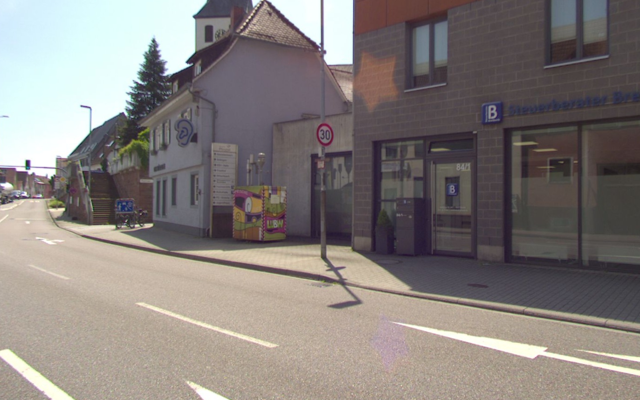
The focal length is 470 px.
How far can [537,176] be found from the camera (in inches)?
397

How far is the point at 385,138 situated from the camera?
1261 cm

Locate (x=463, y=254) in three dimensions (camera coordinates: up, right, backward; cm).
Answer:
(-129, 346, -1122)

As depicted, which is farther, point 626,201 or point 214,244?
point 214,244

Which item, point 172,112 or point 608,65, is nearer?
point 608,65

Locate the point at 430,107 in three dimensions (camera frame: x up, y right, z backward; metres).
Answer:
(2.25, 2.76, -11.51)

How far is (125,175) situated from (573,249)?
34837mm

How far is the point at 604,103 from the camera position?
8989 mm

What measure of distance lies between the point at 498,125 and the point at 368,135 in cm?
358

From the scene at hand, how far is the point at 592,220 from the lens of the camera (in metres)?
9.42

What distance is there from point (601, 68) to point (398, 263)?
5.61 m

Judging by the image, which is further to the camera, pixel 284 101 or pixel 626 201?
pixel 284 101

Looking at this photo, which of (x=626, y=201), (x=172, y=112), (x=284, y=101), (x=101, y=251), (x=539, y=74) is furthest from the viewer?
(x=172, y=112)

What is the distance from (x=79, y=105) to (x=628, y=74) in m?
33.4

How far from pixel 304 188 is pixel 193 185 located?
487cm

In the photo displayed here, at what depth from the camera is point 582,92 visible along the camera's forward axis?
365 inches

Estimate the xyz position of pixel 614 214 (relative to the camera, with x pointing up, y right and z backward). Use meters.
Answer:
(-0.28, 5.84, -9.12)

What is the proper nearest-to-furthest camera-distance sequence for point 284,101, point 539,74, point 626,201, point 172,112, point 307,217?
point 626,201, point 539,74, point 307,217, point 284,101, point 172,112

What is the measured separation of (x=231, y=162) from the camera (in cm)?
1792

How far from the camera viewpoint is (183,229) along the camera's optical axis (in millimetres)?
20260

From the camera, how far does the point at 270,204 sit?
15.7 metres

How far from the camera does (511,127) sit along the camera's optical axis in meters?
10.4

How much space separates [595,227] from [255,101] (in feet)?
43.5
